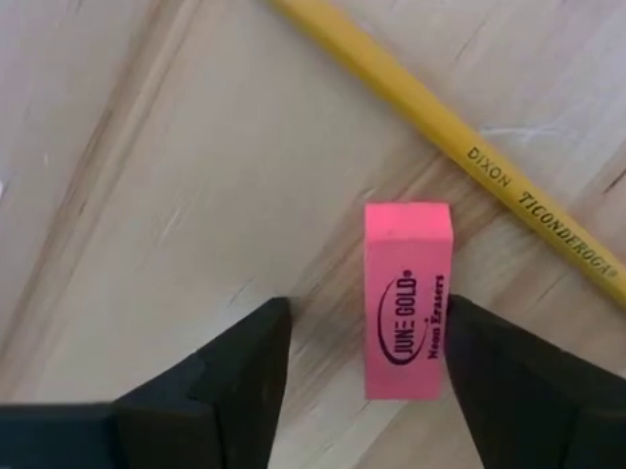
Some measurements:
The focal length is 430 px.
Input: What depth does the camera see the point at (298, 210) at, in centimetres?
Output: 9.1 centimetres.
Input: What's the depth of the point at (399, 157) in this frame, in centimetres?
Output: 8.6 centimetres.
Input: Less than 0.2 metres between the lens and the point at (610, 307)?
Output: Yes.
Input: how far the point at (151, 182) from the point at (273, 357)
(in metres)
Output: 0.044 metres.
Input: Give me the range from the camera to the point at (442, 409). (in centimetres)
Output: 10.7 centimetres.
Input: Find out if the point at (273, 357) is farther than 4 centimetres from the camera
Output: Yes.
